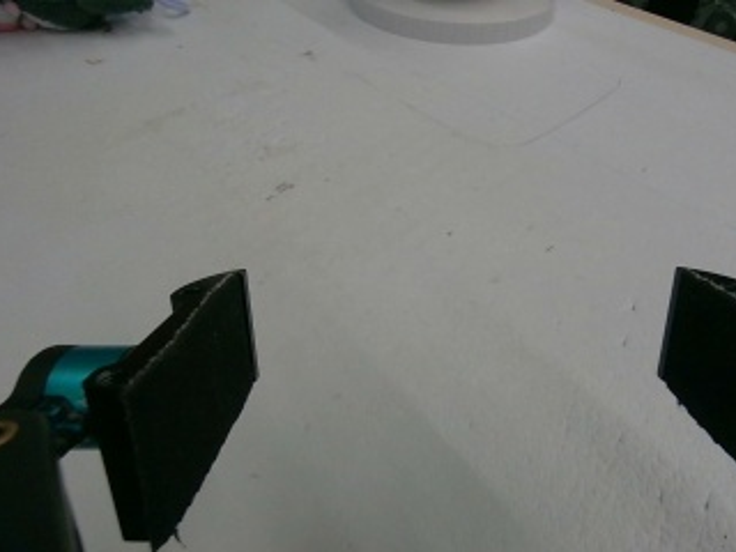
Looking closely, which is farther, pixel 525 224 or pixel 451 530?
pixel 525 224

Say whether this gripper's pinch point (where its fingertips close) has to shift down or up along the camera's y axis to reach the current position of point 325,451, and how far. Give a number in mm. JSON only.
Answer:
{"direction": "down", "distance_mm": 45}

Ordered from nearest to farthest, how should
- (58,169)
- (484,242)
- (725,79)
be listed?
1. (484,242)
2. (58,169)
3. (725,79)

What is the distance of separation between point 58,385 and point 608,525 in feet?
0.453

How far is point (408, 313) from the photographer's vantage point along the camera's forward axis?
18.7 centimetres

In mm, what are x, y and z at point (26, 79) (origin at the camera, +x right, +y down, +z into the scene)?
(-204, -118, 313)

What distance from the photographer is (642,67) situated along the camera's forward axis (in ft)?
1.059

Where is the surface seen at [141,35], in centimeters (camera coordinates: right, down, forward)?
(-15.7, -16.8, 35.8)

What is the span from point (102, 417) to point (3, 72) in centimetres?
34.8

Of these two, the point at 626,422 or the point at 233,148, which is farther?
the point at 233,148

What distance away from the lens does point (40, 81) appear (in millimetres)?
312

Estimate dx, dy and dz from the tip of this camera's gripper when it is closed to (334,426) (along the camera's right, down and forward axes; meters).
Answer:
(-0.027, 0.039, 0.046)

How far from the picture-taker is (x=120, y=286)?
0.199 meters

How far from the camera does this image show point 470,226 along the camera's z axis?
0.719 feet

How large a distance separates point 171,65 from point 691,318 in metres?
0.333

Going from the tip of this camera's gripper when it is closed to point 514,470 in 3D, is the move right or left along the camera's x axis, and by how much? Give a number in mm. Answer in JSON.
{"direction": "right", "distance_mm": 27}

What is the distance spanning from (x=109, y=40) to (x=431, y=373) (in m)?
0.332

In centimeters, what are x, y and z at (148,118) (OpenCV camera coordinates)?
(-12.0, -8.7, 28.4)

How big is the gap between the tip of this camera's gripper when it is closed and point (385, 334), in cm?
7.2

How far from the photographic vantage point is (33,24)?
0.361 m

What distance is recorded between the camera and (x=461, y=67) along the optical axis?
0.323 metres

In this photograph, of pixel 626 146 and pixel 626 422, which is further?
pixel 626 146

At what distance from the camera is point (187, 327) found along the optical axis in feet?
0.253

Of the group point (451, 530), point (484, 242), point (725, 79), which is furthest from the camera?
point (725, 79)

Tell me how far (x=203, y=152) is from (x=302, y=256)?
0.094 metres

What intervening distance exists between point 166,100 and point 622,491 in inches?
11.66

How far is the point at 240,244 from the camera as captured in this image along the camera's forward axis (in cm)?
21.4
